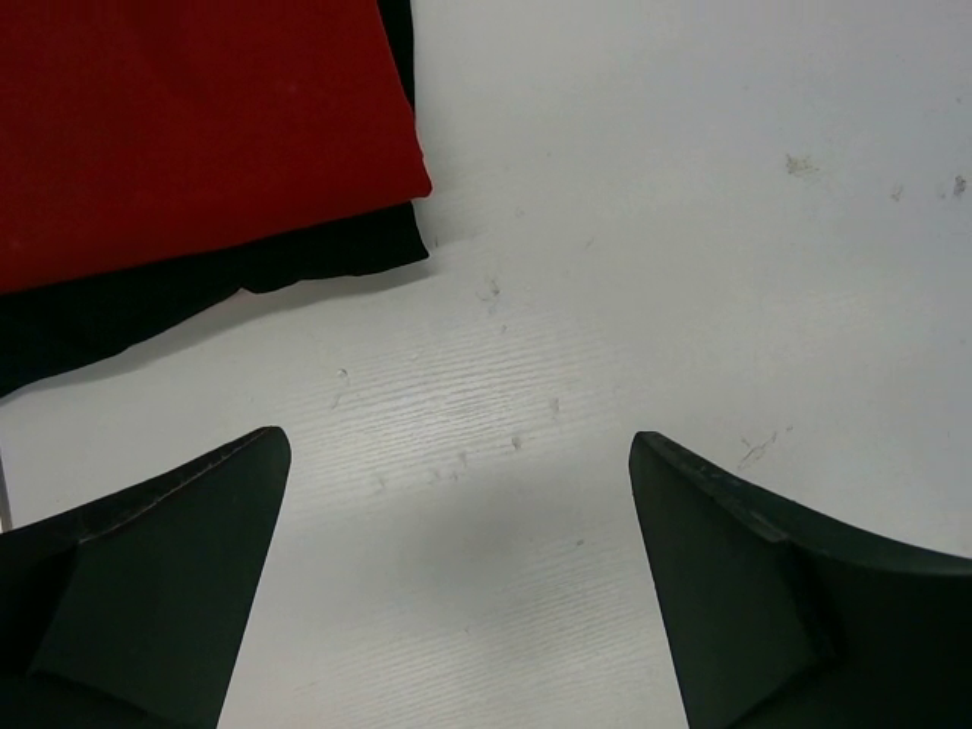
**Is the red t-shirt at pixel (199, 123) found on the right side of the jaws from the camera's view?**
no

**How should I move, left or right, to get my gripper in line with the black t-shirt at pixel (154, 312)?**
left

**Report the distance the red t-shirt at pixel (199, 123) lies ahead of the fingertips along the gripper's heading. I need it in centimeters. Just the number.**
16.7

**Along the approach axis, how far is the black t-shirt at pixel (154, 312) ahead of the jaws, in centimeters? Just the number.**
12.6

